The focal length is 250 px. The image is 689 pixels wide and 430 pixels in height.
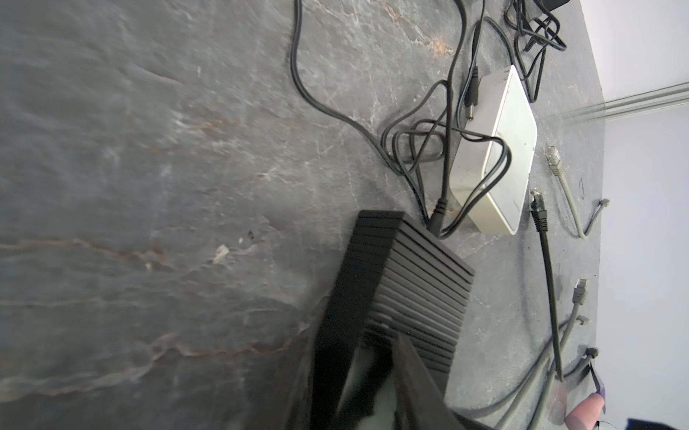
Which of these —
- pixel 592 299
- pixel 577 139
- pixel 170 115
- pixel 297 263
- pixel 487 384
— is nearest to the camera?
pixel 170 115

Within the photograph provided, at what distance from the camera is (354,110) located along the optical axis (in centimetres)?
11.9

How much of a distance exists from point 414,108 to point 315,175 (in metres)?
0.080

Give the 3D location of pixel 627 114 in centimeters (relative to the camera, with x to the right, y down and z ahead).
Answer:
(72.3, -24.1, 62.4)

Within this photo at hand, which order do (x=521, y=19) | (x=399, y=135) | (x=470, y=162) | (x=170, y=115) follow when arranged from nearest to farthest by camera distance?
(x=170, y=115)
(x=399, y=135)
(x=470, y=162)
(x=521, y=19)

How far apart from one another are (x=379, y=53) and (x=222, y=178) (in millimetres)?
100

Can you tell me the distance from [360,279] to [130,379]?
75 mm

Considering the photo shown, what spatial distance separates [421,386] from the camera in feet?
0.224

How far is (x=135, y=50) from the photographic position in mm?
71

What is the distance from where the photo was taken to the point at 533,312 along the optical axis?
0.276 m

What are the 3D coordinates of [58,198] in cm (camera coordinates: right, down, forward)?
(-7.1, -0.4, 6.2)

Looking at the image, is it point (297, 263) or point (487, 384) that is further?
point (487, 384)

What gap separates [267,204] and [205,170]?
23 mm

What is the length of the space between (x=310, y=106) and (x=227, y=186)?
0.046 m

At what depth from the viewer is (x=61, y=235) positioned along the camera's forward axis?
0.206 ft

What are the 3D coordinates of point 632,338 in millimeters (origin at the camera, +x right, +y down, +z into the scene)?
(621, 249, 536)

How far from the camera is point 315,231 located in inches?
4.20

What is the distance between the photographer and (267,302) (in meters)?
0.095

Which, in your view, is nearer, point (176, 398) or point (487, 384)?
point (176, 398)

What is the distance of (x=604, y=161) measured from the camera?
24.36 inches

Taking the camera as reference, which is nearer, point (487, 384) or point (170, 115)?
point (170, 115)

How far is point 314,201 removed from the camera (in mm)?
107

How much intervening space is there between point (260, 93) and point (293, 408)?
9.5cm
